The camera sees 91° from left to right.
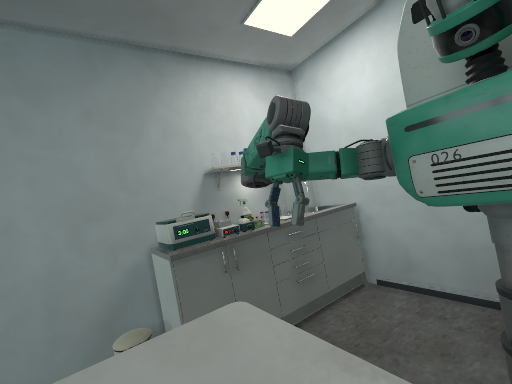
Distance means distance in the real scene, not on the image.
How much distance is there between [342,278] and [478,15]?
2.446m

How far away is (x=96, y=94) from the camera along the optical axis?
2037mm

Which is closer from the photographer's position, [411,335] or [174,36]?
[411,335]

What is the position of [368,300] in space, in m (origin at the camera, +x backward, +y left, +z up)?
(-2.412, -1.076, -1.037)

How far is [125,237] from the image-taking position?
6.686ft

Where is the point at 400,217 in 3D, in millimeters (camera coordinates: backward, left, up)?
(-2414, -1383, -244)

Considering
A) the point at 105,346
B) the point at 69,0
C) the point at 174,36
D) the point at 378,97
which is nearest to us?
the point at 69,0

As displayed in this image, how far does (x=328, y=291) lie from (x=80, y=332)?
2.044m

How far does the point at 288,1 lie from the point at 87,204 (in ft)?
7.391

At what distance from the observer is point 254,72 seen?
295.5cm

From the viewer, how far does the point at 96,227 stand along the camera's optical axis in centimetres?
193.8

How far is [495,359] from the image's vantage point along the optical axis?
146.2 centimetres

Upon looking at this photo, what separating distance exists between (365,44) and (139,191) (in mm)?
2512

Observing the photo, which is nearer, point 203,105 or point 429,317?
point 429,317

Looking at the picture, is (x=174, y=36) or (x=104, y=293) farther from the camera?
(x=174, y=36)

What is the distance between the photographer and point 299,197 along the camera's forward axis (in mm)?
448

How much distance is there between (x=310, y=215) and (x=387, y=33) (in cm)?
177.8

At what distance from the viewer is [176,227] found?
5.793 ft

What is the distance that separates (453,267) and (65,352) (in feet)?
9.987

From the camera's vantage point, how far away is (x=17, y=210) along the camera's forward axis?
170.3cm

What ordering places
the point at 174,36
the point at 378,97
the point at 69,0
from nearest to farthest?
the point at 69,0 → the point at 174,36 → the point at 378,97

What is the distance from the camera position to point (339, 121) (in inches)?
110.53

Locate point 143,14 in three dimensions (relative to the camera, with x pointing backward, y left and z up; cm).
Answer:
(-192.4, 85.8, 135.3)
